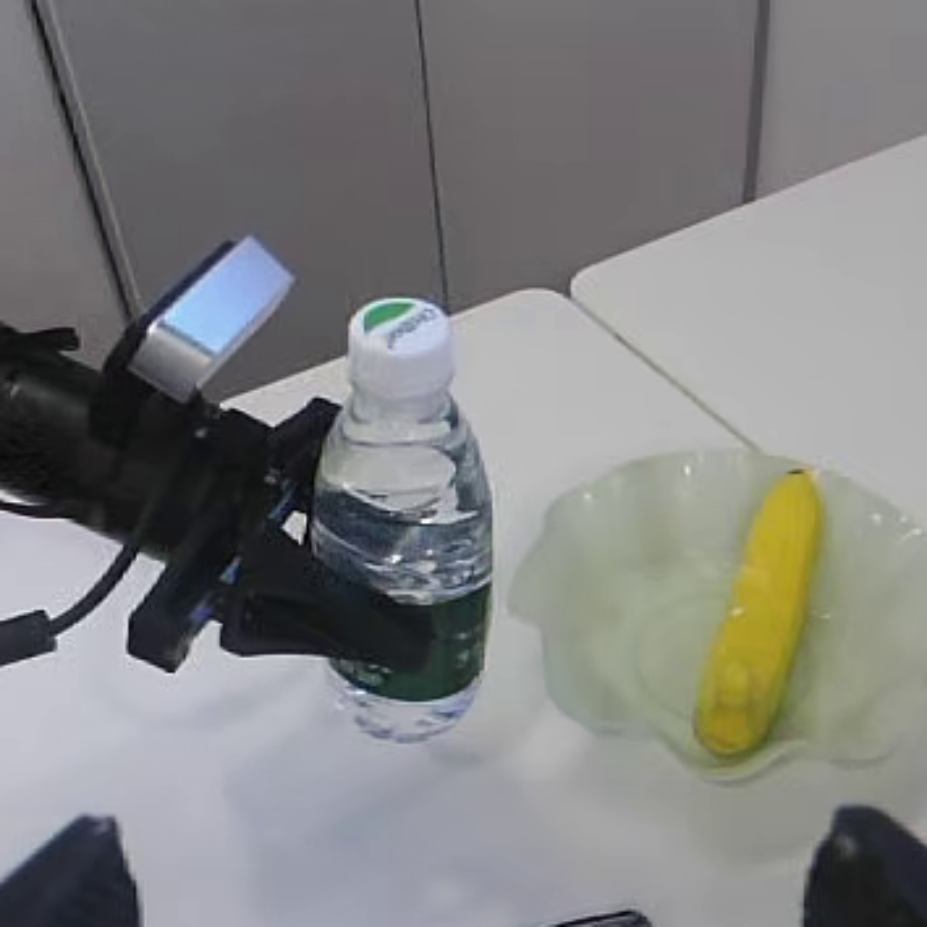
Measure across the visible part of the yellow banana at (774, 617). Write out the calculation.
Real size: about 3.8 cm
Edge pixels: (731, 604), (803, 627)
Size in the image = sqrt((803 - 731)^2 + (627 - 604)^2) = 76 px
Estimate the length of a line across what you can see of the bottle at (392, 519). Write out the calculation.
Real size: about 6.7 cm
Edge pixels: (312, 519), (490, 519)
Size in the image = 490 - 312 = 178 px
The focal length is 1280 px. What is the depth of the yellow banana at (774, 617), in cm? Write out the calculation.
Distance from the camera = focal length * real size / size in the image = 1280 * 3.8 / 76 = 64.0 cm
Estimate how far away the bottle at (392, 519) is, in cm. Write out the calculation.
Distance from the camera = focal length * real size / size in the image = 1280 * 6.7 / 178 = 48.2 cm
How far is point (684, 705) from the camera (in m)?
0.657
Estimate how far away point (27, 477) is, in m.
0.481
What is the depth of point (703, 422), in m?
0.831
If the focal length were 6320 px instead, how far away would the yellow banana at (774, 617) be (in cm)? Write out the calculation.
Distance from the camera = focal length * real size / size in the image = 6320 * 3.8 / 76 = 316.0 cm
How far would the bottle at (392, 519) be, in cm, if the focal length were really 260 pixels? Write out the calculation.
Distance from the camera = focal length * real size / size in the image = 260 * 6.7 / 178 = 9.8 cm
